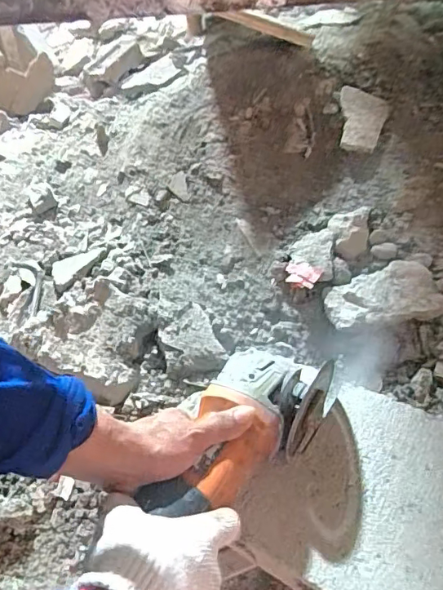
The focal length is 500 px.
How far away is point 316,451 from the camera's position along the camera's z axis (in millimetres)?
492

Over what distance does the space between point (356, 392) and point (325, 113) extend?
0.510 m

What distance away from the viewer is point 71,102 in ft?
4.564

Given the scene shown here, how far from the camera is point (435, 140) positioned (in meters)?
0.807

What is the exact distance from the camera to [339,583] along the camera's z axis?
41.5 centimetres

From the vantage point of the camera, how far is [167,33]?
6.441ft

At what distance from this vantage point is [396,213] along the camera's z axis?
768 millimetres

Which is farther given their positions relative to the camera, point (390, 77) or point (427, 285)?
point (390, 77)

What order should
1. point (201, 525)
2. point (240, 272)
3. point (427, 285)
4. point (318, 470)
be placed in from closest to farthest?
point (201, 525)
point (318, 470)
point (427, 285)
point (240, 272)

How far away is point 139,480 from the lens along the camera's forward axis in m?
0.390

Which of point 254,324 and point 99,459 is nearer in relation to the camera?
point 99,459

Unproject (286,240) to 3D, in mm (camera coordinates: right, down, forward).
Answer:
(99, -84, 788)

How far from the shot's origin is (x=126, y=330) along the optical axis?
0.700 metres

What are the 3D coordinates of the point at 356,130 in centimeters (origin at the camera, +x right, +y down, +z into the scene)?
(21.2, -26.0, 82.2)

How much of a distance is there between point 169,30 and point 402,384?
69.85 inches

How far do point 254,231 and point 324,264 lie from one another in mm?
140

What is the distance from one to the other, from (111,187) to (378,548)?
2.443 feet

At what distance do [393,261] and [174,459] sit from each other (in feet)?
1.514

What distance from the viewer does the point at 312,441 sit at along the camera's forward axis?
500 mm

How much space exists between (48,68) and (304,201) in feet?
2.888

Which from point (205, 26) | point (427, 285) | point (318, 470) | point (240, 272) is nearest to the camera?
point (318, 470)

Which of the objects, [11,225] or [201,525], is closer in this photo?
[201,525]

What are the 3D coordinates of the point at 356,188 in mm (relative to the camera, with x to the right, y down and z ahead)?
(209, -166, 807)
